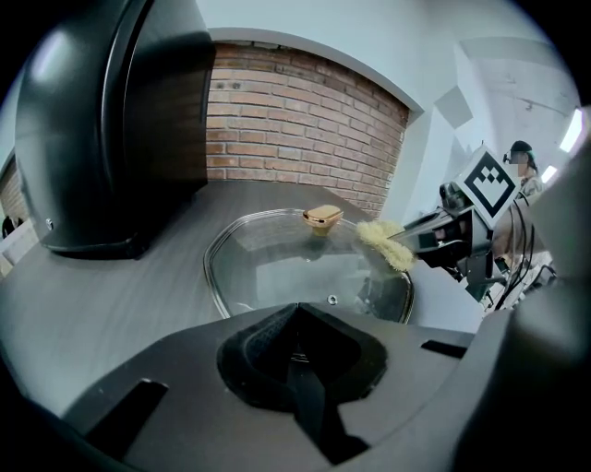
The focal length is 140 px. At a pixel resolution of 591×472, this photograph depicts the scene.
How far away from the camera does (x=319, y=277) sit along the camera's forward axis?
0.573ft

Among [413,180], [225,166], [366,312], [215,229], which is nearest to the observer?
[366,312]

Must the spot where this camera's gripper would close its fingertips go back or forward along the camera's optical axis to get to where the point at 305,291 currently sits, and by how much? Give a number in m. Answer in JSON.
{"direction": "forward", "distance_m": 0.042}

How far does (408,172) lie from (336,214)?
1000 mm

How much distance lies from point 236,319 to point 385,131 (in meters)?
1.118

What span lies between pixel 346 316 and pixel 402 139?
121.4 cm

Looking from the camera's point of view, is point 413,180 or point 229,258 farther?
point 413,180

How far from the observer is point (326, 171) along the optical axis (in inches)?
29.08

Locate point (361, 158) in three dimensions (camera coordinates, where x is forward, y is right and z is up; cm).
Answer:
(74.3, 39.8, 46.8)

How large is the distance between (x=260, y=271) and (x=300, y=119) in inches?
28.46

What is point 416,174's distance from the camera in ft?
2.298

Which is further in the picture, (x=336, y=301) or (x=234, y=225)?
(x=234, y=225)

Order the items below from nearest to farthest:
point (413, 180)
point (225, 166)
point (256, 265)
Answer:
point (256, 265) → point (225, 166) → point (413, 180)

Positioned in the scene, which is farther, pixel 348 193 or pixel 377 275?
pixel 348 193

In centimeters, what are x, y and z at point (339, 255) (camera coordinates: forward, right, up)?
(21.9, 7.0, -3.5)

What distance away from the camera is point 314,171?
2.362ft

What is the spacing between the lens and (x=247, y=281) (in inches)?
5.96

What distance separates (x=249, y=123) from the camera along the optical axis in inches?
20.22

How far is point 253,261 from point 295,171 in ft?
2.078

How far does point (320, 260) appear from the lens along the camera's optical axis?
204 mm

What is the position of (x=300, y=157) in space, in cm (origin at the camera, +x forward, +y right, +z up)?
(66.0, 2.2, 39.8)

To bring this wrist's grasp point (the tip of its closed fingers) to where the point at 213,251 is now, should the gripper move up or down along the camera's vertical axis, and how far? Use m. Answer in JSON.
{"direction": "up", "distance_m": 0.030}

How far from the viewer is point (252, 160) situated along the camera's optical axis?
60.8cm

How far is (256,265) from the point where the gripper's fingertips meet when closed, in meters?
0.091

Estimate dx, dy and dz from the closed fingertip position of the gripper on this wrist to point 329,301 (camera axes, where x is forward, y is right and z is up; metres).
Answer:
(0.036, 0.029, -0.023)

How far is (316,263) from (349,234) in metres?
0.132

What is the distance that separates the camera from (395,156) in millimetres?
790
